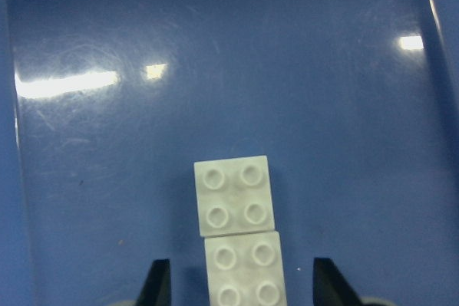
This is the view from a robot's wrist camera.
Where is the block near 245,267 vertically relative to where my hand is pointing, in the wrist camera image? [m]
up by 0.008
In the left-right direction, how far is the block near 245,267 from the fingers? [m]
right by 0.001
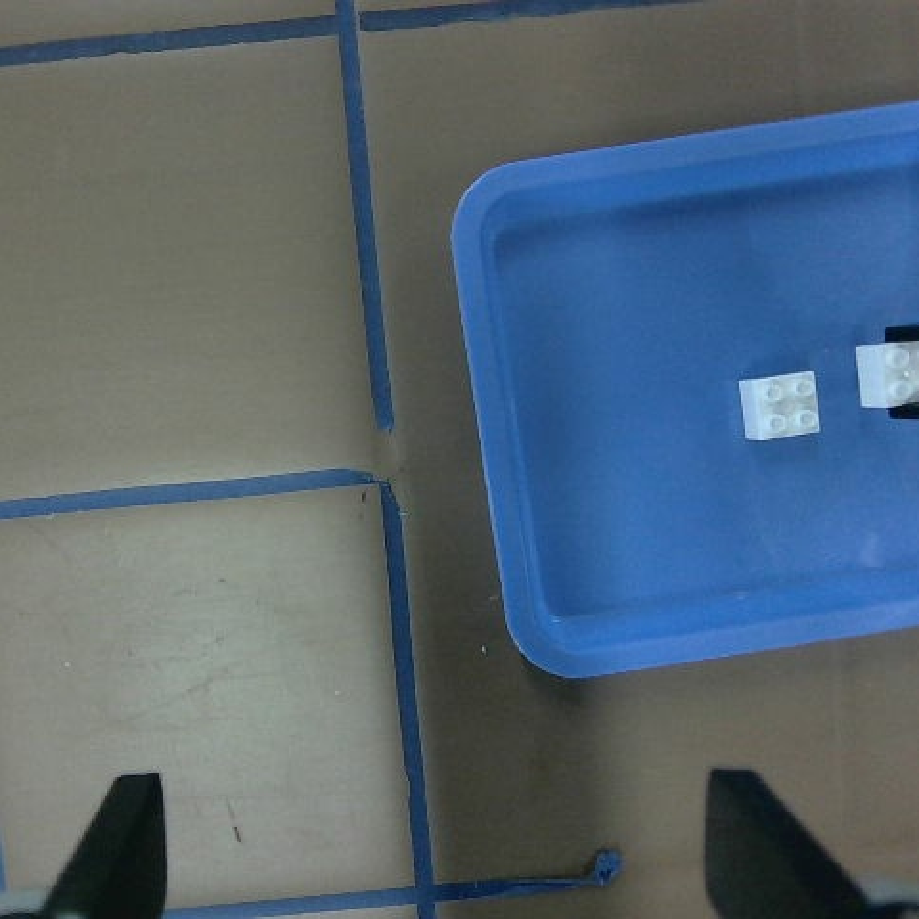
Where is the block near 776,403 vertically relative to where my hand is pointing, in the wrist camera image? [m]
up by 0.054
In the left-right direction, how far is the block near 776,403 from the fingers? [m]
right by 0.196
